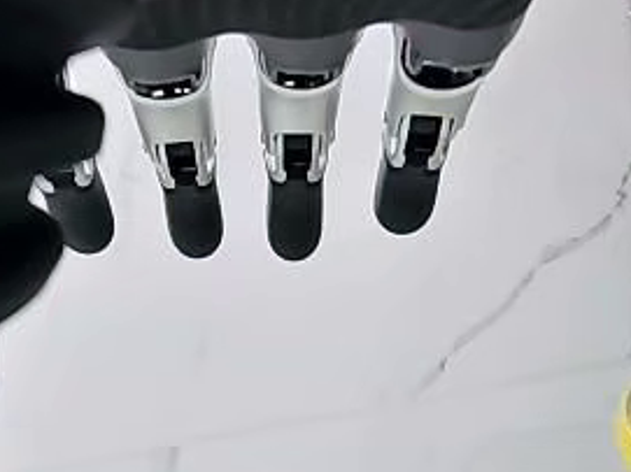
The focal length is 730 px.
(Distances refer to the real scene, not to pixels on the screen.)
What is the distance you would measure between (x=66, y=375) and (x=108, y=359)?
73 mm

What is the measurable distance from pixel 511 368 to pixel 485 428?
9.5 cm

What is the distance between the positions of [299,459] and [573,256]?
0.446 m

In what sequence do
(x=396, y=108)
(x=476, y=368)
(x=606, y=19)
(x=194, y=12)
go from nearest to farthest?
(x=194, y=12) < (x=396, y=108) < (x=606, y=19) < (x=476, y=368)

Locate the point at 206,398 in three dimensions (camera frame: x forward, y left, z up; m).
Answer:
(0.968, 0.148, -0.222)

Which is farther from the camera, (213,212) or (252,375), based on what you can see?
(252,375)

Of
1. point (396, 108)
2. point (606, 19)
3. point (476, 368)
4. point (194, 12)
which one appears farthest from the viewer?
point (476, 368)

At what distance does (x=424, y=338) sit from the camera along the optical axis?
88.4cm

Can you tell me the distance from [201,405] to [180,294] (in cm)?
16.9

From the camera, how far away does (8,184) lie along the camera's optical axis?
2.51 inches

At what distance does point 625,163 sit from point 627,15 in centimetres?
13.9

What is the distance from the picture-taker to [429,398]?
35.98 inches

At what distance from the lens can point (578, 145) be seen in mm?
775

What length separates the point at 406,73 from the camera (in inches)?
5.58

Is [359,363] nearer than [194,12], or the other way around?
[194,12]

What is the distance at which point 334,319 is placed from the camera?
89.6 centimetres

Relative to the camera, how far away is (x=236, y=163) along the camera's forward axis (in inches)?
33.37

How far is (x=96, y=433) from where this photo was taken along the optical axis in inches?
39.93

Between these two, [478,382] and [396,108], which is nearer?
[396,108]

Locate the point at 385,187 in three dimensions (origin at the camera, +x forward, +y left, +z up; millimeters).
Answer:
(177, -16, 11)

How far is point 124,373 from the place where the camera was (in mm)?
971

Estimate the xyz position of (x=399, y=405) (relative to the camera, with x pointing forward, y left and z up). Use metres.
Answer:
(0.927, -0.108, -0.219)

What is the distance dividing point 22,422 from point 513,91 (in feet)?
2.589
